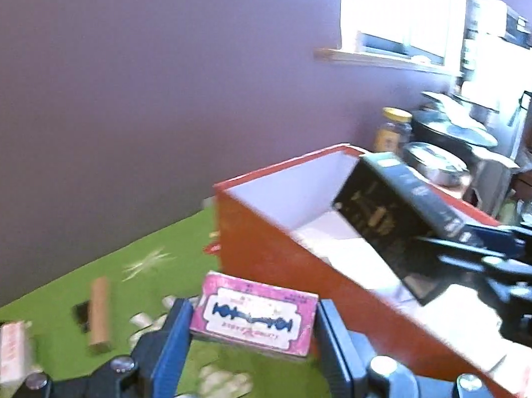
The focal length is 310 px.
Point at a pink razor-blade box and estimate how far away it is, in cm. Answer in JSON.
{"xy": [256, 320], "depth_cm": 12.2}
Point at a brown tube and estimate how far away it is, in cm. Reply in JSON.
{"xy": [99, 314], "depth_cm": 29.4}
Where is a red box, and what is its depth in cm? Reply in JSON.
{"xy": [275, 239], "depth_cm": 25.7}
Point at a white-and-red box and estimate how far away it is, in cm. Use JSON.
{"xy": [13, 354], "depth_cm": 22.5}
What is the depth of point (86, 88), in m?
0.286
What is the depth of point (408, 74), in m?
0.825
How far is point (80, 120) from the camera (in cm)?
29.8
